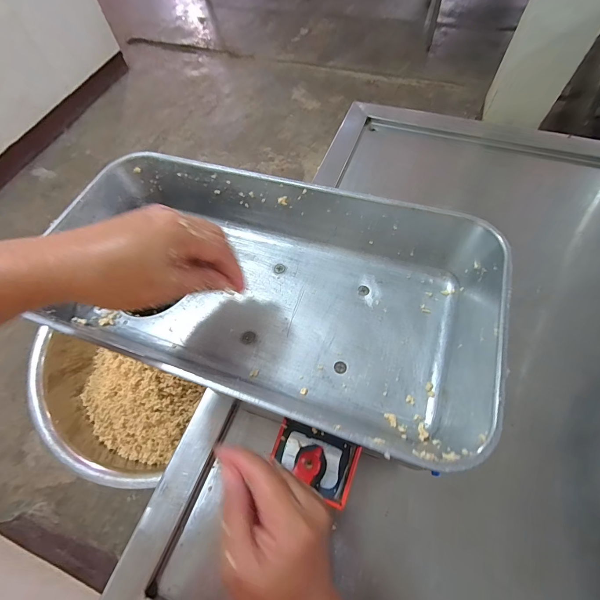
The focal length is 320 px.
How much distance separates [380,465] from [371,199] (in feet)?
1.186

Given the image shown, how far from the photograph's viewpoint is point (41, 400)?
697 millimetres

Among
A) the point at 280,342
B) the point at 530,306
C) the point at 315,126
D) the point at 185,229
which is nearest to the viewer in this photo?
the point at 185,229

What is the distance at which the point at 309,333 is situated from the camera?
0.983ft

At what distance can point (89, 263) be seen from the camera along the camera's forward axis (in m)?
0.184

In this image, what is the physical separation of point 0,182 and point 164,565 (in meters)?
2.615

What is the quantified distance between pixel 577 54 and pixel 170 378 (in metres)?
2.206

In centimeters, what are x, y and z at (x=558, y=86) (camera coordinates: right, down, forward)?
(132.3, -109.4, 164.0)

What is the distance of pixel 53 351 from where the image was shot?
0.930m

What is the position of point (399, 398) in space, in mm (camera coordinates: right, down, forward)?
(83, 81, 265)

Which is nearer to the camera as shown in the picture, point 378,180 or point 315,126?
point 378,180

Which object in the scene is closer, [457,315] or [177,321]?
[457,315]

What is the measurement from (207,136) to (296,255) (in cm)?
233.6

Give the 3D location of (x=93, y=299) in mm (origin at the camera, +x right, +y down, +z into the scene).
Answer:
(-127, 0, 197)

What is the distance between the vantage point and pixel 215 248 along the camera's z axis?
23.0cm

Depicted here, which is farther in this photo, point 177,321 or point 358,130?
point 358,130

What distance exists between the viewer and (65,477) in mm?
1240

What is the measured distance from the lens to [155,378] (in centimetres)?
62.0

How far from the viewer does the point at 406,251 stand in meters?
0.312

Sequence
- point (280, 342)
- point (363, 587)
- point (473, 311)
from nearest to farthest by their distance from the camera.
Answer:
point (473, 311) < point (280, 342) < point (363, 587)

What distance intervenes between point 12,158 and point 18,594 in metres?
2.413

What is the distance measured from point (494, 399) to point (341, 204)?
0.657 feet

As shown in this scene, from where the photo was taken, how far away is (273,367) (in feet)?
0.936
